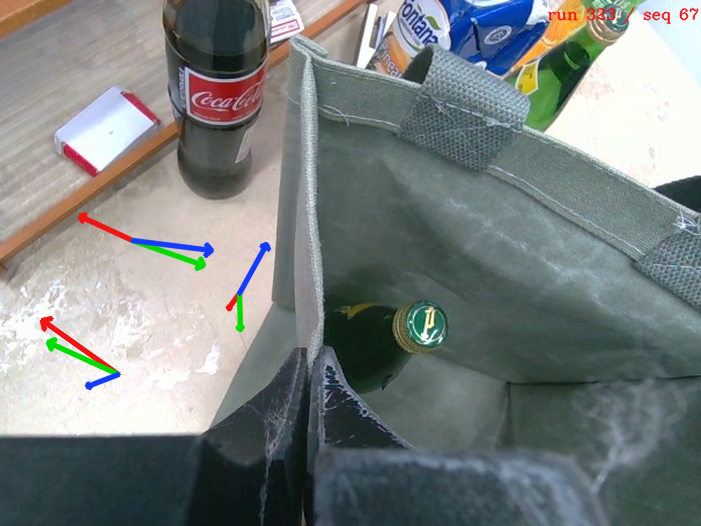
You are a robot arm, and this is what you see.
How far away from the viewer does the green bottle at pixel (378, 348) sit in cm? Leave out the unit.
27.4
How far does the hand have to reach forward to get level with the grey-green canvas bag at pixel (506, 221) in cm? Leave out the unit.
7.9
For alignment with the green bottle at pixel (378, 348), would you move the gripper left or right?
right
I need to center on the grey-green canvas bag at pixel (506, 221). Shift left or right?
right
